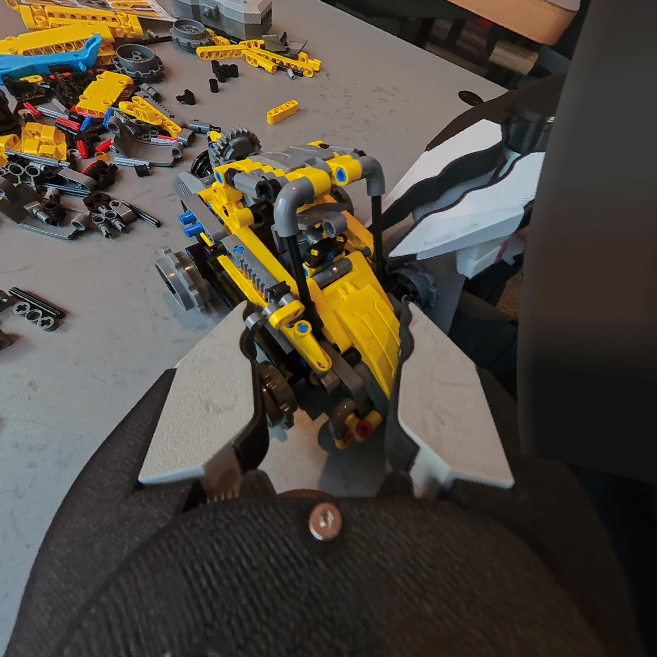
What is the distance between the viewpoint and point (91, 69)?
240 mm

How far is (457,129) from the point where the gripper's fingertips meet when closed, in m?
0.131

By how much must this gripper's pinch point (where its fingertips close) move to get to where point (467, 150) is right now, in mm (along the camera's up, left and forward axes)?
(85, -78, 2)

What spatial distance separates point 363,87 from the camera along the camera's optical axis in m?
0.322

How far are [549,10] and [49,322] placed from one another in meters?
0.584

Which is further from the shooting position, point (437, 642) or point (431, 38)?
point (431, 38)

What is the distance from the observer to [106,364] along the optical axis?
0.148m

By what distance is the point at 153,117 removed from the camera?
21.8cm

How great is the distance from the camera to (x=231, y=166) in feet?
0.410

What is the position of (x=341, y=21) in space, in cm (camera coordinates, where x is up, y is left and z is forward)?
(43.3, -1.8, 38.8)

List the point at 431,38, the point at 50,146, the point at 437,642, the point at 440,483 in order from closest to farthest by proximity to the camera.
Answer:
the point at 437,642 → the point at 440,483 → the point at 50,146 → the point at 431,38

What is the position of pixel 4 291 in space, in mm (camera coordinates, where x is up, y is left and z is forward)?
(21, 182, 155)

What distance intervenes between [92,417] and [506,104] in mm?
288

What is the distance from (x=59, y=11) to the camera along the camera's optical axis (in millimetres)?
244

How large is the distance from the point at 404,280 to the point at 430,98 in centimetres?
31.9

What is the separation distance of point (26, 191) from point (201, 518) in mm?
237

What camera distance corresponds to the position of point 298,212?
12.7 centimetres

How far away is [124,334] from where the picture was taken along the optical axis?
15.7 centimetres

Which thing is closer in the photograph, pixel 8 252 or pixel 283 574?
pixel 283 574

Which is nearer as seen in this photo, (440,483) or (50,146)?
(440,483)

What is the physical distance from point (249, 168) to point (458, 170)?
0.117 m

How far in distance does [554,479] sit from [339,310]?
91 mm

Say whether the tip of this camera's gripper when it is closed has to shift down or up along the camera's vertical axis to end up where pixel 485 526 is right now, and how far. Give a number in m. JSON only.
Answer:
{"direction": "down", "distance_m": 0.051}

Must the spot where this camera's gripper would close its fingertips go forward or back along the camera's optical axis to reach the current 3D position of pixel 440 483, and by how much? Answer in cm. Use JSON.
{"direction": "back", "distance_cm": 8.9}

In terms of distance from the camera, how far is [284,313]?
11.0 cm

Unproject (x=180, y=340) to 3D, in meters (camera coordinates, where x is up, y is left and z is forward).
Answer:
(-0.007, 0.087, 0.161)

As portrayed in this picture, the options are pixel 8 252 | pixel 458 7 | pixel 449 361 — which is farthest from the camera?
pixel 458 7
